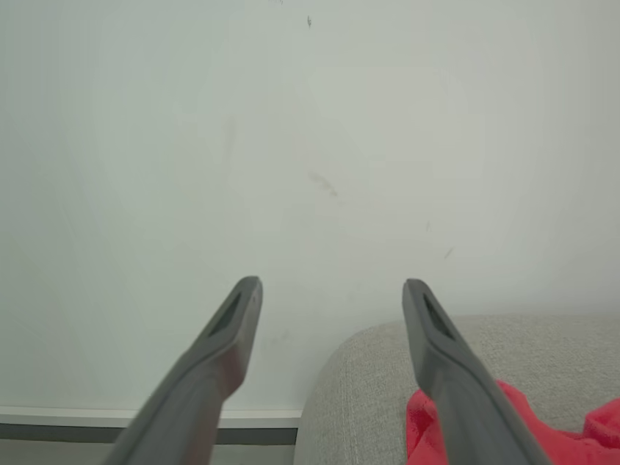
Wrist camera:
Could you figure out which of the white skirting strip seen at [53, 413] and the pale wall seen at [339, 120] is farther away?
the white skirting strip
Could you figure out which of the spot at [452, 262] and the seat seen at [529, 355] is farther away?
the spot at [452, 262]
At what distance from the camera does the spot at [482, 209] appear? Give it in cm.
41.7 centimetres
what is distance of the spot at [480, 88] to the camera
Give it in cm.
37.2 centimetres
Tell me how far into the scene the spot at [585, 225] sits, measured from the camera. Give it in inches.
16.4 inches
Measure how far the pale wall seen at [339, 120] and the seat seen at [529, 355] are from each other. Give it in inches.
11.2 inches
